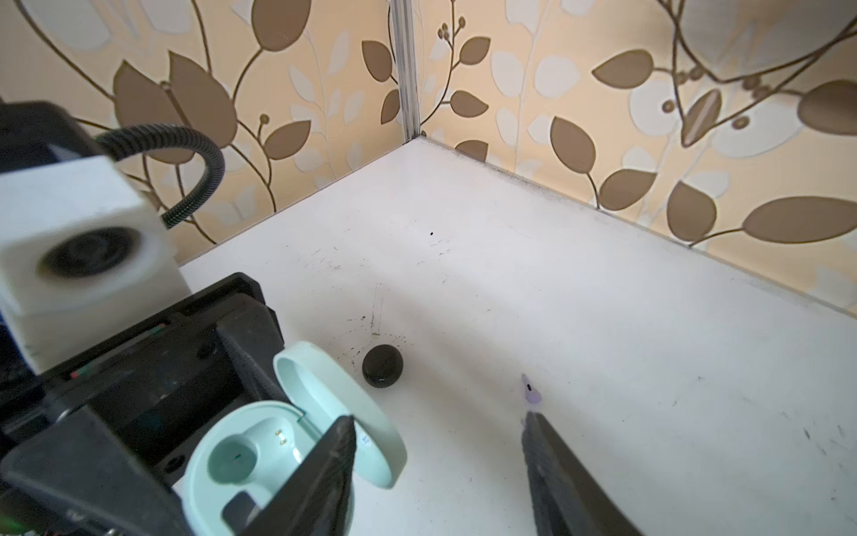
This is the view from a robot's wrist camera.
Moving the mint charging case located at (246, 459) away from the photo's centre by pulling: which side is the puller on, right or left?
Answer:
Left
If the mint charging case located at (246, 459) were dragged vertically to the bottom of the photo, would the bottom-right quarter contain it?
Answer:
No
